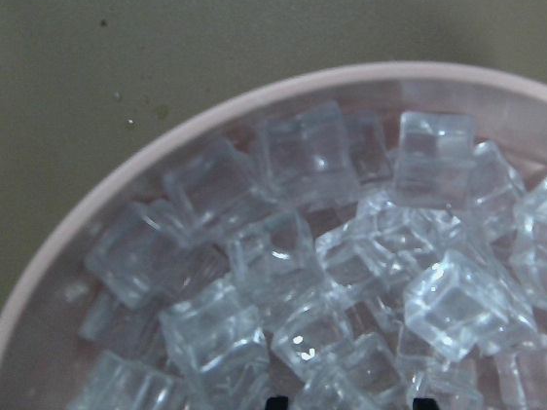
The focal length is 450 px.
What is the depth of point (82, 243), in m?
0.103
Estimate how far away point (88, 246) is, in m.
0.108
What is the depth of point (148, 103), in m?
0.184
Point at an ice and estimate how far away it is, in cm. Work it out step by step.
Location: (120, 383)
Edges: (87, 380), (181, 380)
Size in the image = 181 - 87 = 94 px
Physical size ≈ 2.8 cm
Distance from the camera = focal length × physical size / size in the image = 450 × 2.8 / 94 = 13.4 cm
